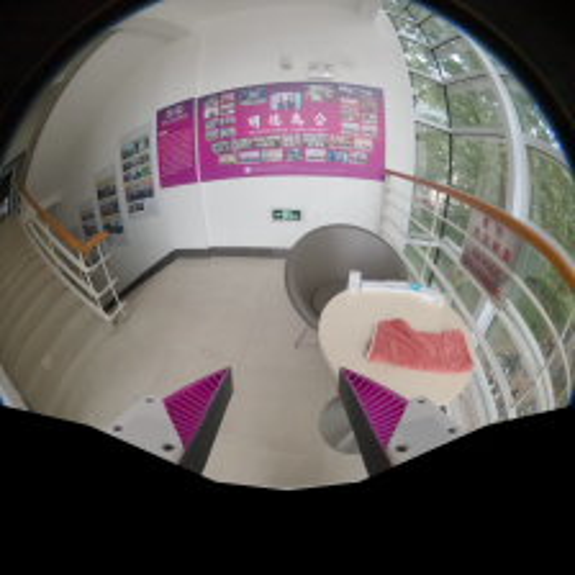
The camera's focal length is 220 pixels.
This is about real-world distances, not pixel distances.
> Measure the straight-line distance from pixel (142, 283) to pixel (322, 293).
My estimate is 241 centimetres.
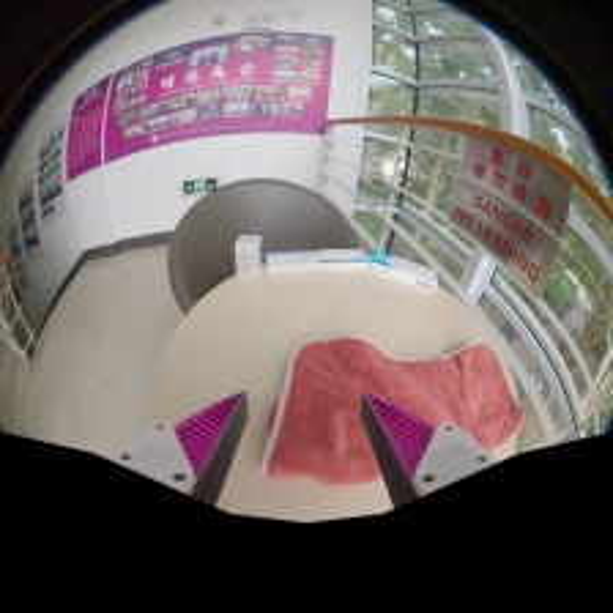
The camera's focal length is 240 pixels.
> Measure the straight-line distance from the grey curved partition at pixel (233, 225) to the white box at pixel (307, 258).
My estimate is 63 centimetres.
